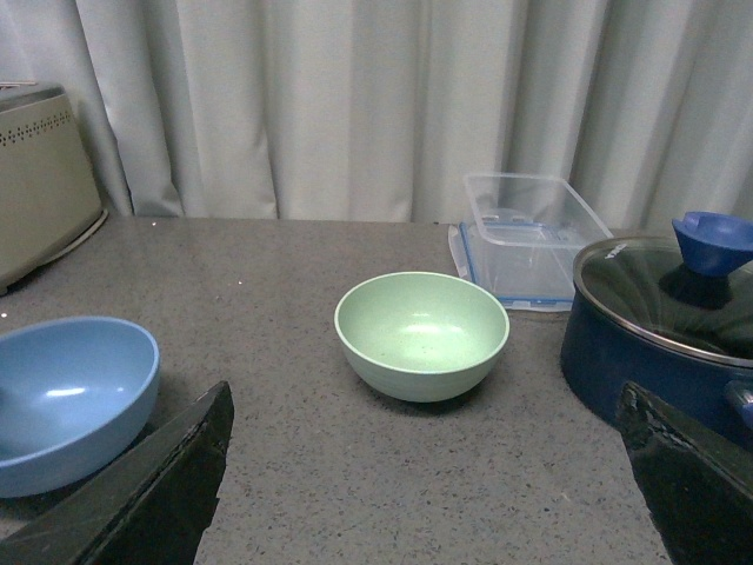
Question: Question for the scene: gripper goes 7in ahead in its facing direction — is the pale mint-green round plastic bowl at pixel (421, 334) still beyond it?
Answer: yep

Question: Whether the pale mint-green round plastic bowl at pixel (421, 334) is to the gripper's right.
Answer: yep

